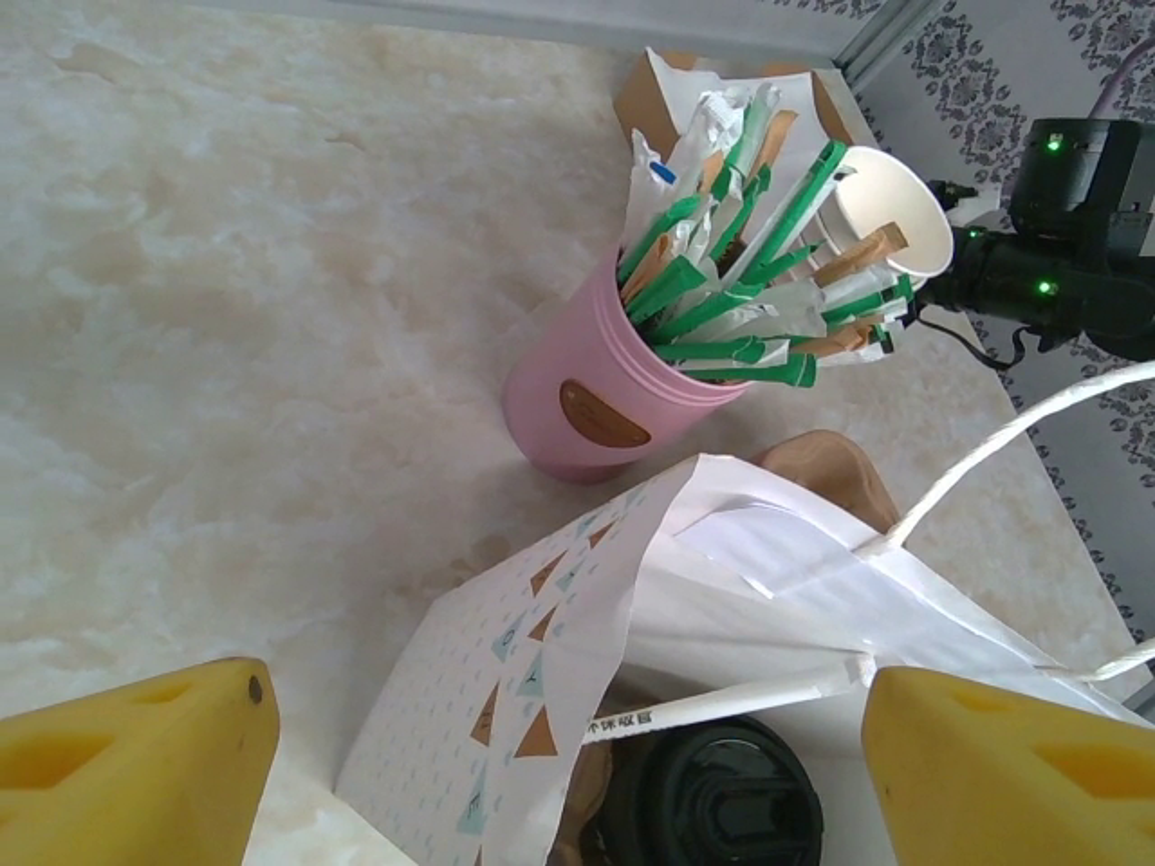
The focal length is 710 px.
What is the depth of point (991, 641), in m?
0.20
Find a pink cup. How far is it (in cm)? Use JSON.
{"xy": [591, 401], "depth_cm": 38.5}
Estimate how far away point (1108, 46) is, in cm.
64.9
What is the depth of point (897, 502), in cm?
59.2
